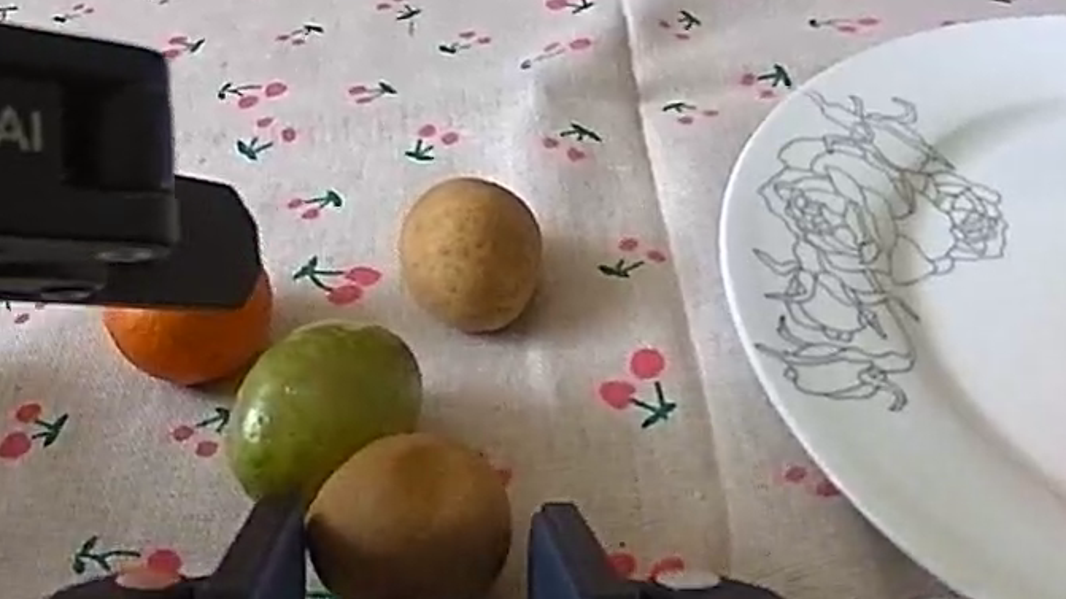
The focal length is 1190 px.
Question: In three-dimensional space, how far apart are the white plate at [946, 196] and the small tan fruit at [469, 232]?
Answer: 101 mm

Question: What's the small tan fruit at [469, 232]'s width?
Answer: 26 mm

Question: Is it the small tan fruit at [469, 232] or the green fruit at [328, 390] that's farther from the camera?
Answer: the small tan fruit

